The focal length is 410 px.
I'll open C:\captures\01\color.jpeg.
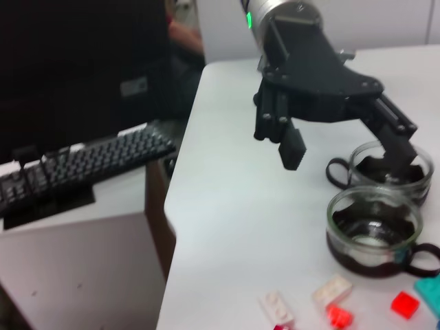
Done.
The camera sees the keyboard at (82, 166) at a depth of 34.9 in.
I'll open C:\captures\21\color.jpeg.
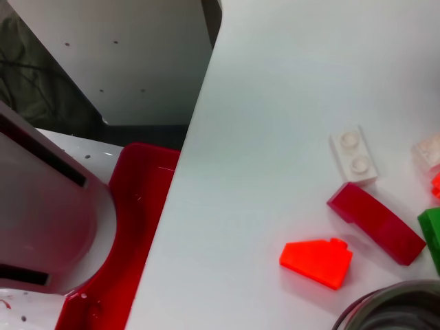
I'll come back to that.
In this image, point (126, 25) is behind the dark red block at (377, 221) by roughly 19.9 in.
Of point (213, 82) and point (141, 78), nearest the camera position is point (213, 82).
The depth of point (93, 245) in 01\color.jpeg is 31.2 in.
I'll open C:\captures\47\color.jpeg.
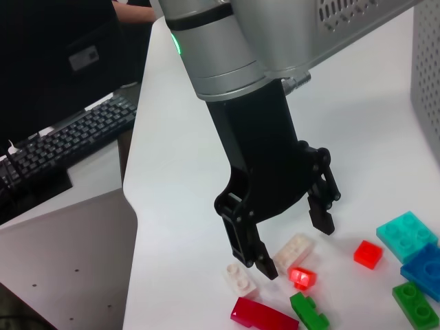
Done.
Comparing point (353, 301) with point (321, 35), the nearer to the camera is point (321, 35).
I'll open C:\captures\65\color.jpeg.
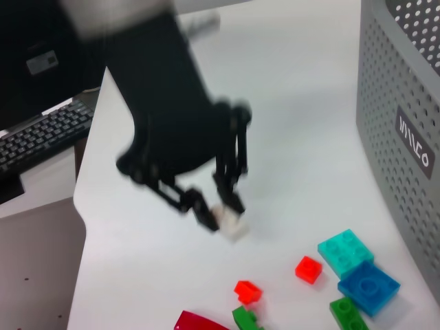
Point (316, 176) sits 15.9 in from the camera.
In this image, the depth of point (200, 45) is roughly 24.8 in.
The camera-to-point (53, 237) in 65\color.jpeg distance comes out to 30.5 in.
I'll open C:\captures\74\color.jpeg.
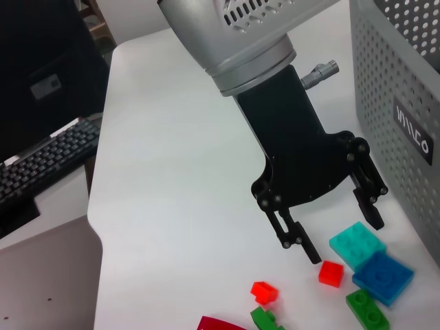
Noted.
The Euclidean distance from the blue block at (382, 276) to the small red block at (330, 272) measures 1.5 in.
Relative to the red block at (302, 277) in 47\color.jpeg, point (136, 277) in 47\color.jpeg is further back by 2.0 in.
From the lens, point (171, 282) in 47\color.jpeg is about 13.8 in away.
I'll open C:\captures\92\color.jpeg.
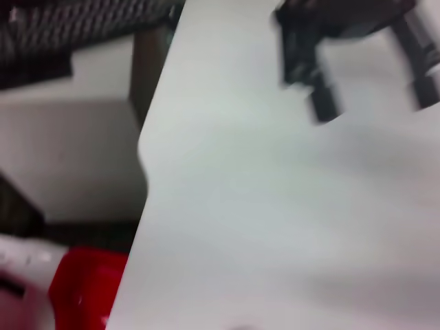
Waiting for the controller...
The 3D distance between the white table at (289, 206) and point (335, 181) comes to 1.8 in.
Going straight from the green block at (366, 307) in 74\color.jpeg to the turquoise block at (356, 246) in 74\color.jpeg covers 1.9 in.
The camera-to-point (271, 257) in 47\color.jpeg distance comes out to 13.5 in.
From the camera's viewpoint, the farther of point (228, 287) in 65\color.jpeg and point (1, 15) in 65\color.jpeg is point (1, 15) in 65\color.jpeg.
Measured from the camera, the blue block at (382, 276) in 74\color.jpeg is 12.1 in away.
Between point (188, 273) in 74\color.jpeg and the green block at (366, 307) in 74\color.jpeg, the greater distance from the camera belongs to point (188, 273) in 74\color.jpeg.
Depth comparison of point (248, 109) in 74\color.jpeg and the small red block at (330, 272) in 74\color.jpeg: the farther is the small red block at (330, 272) in 74\color.jpeg.
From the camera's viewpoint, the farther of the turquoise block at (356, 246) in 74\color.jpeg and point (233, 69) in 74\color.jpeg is the turquoise block at (356, 246) in 74\color.jpeg.
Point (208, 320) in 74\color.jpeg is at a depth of 12.5 in.
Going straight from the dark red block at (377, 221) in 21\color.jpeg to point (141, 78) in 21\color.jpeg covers 29.2 in.
